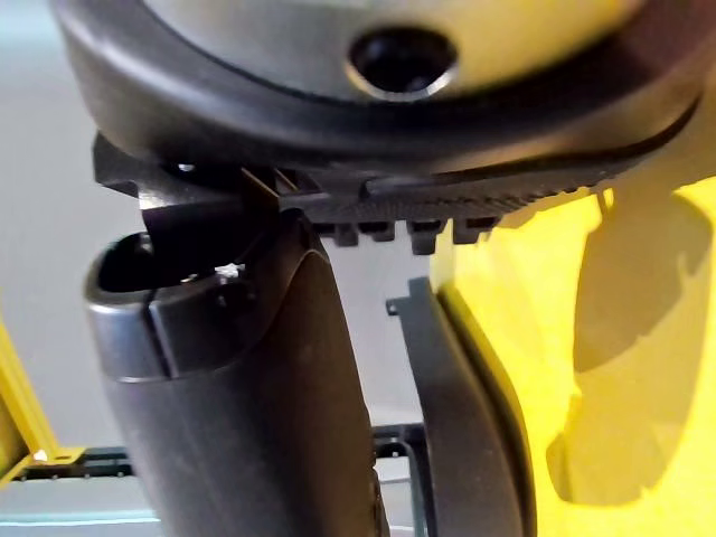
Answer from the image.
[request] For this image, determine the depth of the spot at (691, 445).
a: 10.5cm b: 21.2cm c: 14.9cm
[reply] a
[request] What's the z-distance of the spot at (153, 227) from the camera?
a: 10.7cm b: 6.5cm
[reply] b
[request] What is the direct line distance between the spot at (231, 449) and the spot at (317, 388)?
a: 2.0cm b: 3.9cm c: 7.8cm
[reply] a
